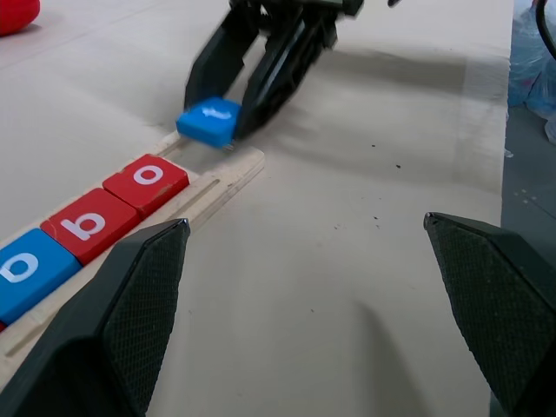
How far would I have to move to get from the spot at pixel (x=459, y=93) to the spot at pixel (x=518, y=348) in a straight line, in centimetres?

About 23.2 centimetres apart.

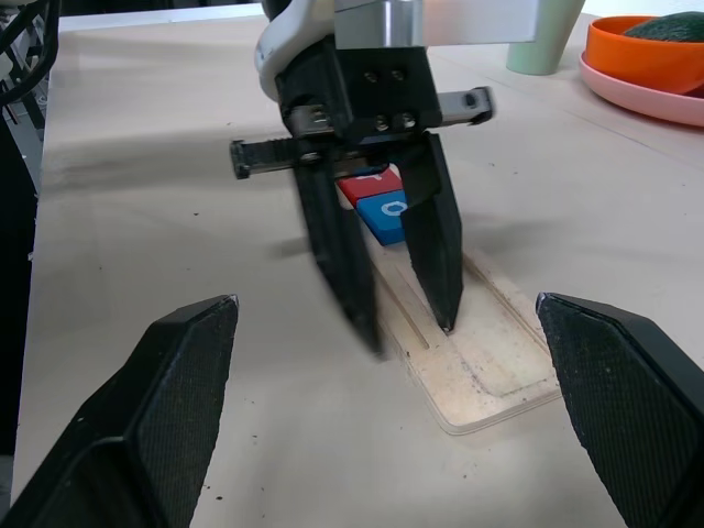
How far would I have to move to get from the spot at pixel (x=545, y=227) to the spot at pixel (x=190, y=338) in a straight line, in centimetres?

About 19.0 centimetres apart.

